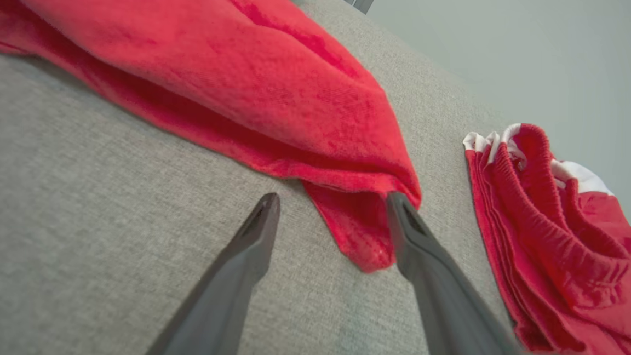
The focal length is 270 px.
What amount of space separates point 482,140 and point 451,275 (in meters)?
0.18

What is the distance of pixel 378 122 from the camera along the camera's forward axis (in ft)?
0.35

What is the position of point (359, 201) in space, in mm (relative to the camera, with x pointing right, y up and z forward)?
(21, -11, 128)

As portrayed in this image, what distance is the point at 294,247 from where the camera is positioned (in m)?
0.12

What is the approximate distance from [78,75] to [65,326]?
3.81 inches

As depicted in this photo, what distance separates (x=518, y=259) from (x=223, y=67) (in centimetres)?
18.6

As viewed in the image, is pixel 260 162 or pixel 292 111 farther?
pixel 260 162

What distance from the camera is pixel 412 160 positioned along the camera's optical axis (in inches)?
7.10

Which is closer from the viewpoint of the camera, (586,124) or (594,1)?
(594,1)

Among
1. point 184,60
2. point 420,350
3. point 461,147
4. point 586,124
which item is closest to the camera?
point 184,60

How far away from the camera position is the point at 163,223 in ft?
0.34

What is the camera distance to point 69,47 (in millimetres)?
110

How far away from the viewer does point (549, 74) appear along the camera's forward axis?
0.51 metres

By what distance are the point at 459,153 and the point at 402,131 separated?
0.184 ft

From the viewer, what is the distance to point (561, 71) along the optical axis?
0.50m

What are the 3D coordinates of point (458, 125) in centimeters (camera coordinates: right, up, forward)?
(12.6, 4.6, 23.5)

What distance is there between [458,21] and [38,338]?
2.200 ft

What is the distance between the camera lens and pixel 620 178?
0.58m

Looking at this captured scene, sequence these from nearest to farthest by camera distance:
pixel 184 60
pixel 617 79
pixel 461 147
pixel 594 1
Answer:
pixel 184 60 → pixel 461 147 → pixel 594 1 → pixel 617 79

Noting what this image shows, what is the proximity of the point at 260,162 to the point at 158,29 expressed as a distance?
63 millimetres

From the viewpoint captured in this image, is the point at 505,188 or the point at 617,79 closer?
the point at 505,188

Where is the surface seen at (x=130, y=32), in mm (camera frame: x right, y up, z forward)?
(-65, 51, 94)

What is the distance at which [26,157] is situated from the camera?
9.4cm
